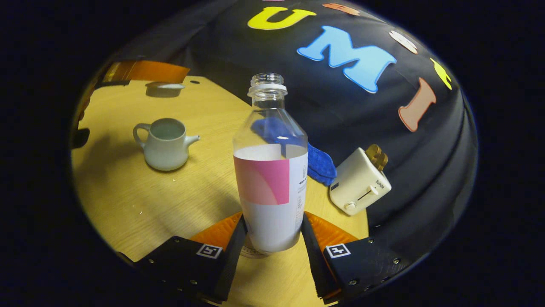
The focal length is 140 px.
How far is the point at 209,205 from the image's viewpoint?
0.577 feet

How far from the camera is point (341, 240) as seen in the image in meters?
0.069

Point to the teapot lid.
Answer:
[164, 89]

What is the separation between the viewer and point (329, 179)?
1.175 ft

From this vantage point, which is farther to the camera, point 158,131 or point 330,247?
point 158,131

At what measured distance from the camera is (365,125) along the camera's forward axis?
391 mm

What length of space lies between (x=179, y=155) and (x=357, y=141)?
51.7 cm

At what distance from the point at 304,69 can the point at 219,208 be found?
0.544m

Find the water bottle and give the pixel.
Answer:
(271, 170)

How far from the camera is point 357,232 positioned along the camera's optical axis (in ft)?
0.892

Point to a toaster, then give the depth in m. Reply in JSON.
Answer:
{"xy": [359, 181], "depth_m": 0.265}

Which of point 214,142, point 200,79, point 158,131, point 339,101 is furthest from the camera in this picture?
point 200,79

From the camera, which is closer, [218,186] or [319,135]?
[218,186]

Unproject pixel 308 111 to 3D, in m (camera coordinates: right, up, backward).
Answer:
(0.127, 0.185, -0.456)

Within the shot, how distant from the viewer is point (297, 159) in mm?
81

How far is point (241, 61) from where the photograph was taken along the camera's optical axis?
46.9 centimetres

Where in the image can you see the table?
(127, 200)

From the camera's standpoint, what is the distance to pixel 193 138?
0.185 metres

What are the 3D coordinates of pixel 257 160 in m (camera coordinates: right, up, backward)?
(-0.009, -0.003, -0.076)

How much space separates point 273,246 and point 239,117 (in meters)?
0.432

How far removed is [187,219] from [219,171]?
11.9 centimetres
